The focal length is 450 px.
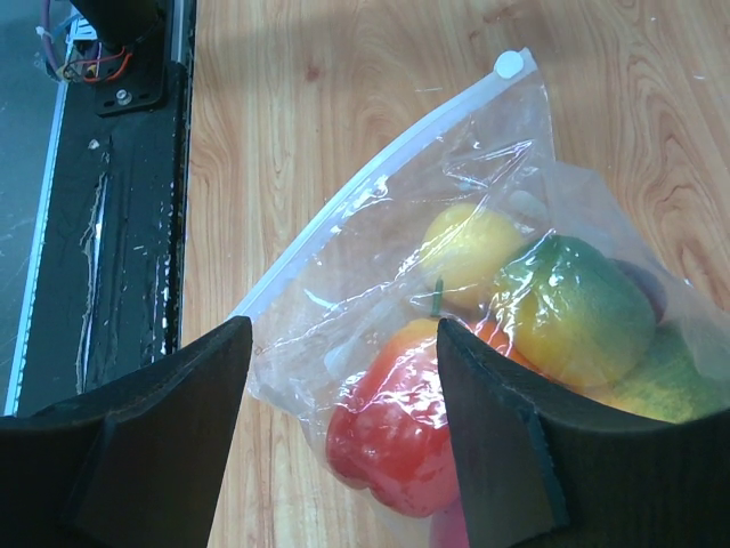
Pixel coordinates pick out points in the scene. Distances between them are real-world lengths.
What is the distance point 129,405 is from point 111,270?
32.9 centimetres

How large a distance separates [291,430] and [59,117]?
0.377 m

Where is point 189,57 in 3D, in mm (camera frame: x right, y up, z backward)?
(-169, 210, -434)

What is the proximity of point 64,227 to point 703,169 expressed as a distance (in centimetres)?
50.1

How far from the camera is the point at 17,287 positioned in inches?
14.49

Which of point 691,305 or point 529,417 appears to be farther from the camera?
point 691,305

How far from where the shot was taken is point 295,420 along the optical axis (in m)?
0.298

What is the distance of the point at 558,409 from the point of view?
75 mm

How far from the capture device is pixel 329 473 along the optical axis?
0.927 feet

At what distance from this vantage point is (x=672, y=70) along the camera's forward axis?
1.101 ft

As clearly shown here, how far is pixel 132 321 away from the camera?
0.343 m

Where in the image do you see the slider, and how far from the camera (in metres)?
(508,65), 0.253 metres

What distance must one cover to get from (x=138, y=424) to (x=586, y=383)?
7.33 inches

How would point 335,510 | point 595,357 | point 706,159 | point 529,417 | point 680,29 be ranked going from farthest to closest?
point 680,29 → point 706,159 → point 335,510 → point 595,357 → point 529,417

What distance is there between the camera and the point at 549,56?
35.8 cm

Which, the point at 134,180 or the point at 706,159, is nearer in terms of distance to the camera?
the point at 706,159

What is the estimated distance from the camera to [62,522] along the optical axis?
2.37 inches

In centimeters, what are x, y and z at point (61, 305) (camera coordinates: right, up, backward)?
(-24.2, -2.8, -35.4)
